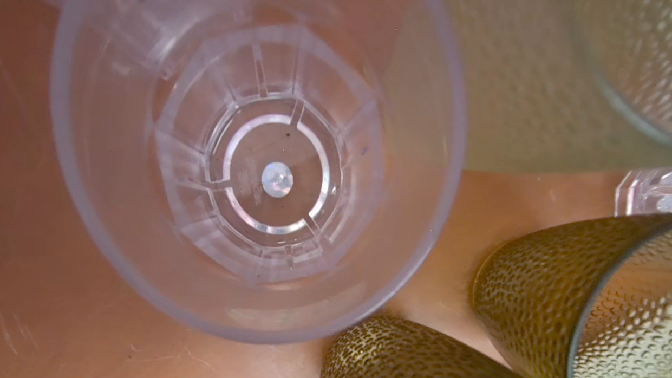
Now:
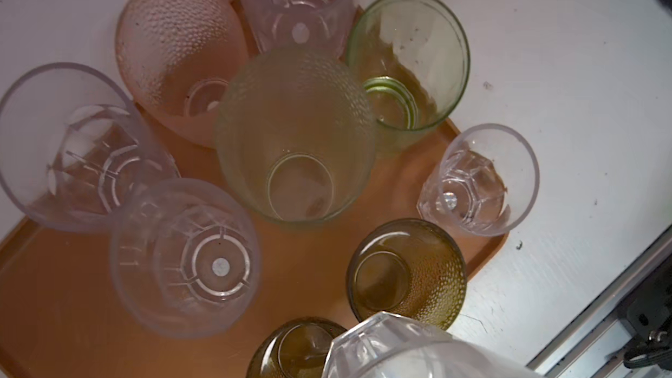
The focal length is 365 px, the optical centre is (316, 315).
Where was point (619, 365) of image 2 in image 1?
out of view
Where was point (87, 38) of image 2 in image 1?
out of view
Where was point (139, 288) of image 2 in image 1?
[123, 173]
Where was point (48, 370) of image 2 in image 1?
out of view
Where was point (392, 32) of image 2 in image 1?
out of view
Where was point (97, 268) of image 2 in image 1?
[36, 100]
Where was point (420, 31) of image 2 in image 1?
out of view
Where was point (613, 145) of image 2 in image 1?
out of view
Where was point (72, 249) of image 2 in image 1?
out of view
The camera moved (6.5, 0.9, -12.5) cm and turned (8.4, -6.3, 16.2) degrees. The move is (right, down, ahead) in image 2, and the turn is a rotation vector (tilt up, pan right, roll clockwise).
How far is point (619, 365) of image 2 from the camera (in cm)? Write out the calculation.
Match in image 1: out of view, so can't triangulate
Estimated depth ~ 31.4 cm
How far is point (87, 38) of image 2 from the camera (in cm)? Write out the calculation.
Match in image 1: out of view, so can't triangulate
Estimated depth ~ 28.0 cm
